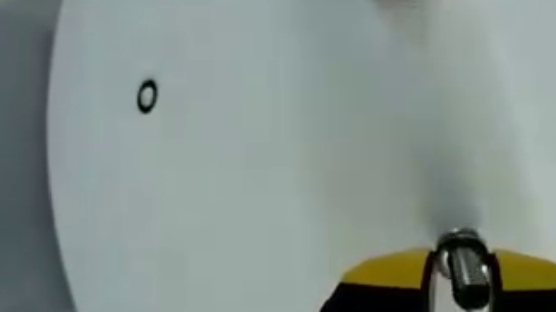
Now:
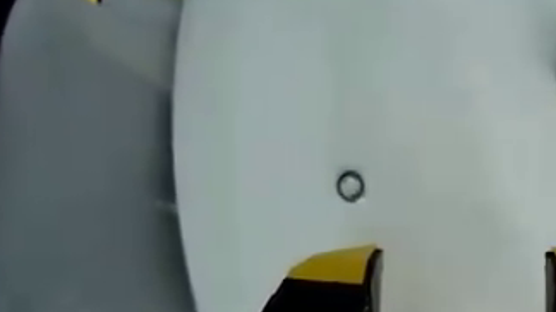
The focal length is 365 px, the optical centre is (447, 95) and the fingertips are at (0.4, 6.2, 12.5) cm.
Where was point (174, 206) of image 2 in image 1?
[45, 153]
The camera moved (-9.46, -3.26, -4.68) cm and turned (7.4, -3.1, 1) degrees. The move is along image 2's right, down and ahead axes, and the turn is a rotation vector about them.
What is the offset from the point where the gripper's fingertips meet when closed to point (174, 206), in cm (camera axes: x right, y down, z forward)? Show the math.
Match in image 1: (45, 153)
Lens distortion: too large to triangulate
Depth by eye ≈ 20.6 cm
Right of the camera ≈ -20.3 cm
Down from the camera ≈ 8.3 cm
From the fingertips = (right, down, depth) - fingertips = (-20.3, 8.3, 20.6) - (0.4, 6.2, 12.5) = (-20.7, 2.1, 8.1) cm
Would the fingertips close on that exact spot? no
